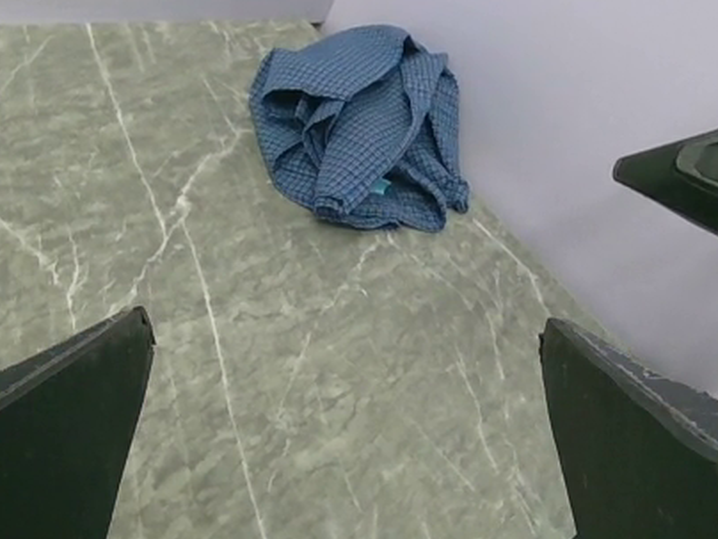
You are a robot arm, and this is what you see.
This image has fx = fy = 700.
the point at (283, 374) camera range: 56 centimeters.
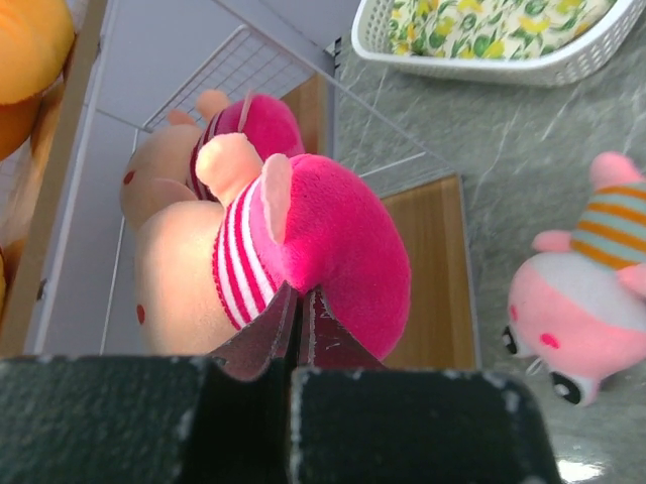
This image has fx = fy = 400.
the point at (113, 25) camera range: 21 centimeters.
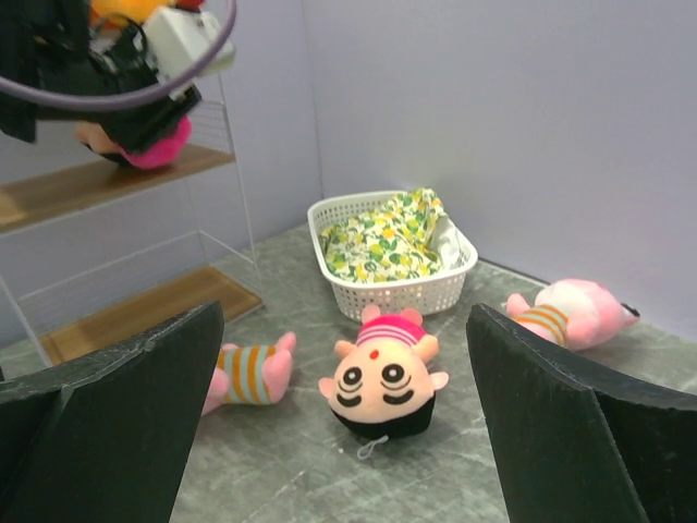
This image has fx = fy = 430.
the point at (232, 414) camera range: 52 centimeters.
